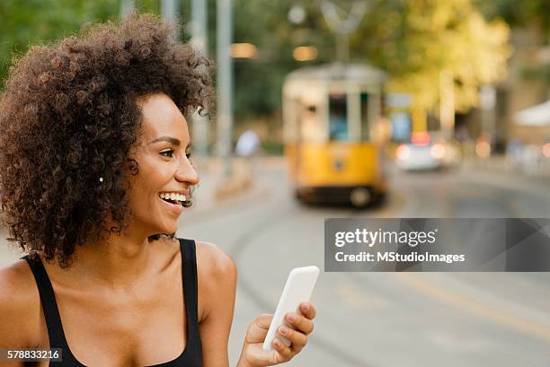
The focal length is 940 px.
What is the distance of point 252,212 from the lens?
20297 mm

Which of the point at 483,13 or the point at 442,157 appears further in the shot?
the point at 442,157

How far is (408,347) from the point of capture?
6.91m

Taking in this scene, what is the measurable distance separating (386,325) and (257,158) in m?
42.6

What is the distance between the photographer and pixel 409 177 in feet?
119

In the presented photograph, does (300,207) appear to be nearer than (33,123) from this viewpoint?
No

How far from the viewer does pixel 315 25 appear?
4116 cm

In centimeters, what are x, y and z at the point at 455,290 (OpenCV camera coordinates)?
(192, 114, 1005)

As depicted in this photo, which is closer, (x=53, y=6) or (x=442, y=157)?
(x=53, y=6)

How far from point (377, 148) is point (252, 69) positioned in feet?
104

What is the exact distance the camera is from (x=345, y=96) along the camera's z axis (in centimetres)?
1962

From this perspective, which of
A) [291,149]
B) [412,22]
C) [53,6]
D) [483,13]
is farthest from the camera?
[412,22]

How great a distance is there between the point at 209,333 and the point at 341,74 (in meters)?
17.7

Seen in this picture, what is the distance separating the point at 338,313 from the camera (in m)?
8.55

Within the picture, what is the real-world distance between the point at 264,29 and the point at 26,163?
4383 cm

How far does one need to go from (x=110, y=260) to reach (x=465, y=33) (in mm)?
34566

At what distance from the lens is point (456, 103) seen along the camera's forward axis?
41.6m

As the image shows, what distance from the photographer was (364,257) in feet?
9.69

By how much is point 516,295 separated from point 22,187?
834 cm

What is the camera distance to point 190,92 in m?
2.20

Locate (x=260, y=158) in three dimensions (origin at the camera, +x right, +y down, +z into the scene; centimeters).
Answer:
(-82, -139, 5206)

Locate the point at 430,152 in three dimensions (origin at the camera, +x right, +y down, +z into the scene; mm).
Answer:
(6274, -1229, 38000)

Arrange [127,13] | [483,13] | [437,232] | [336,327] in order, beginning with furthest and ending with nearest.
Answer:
[483,13] → [336,327] → [437,232] → [127,13]
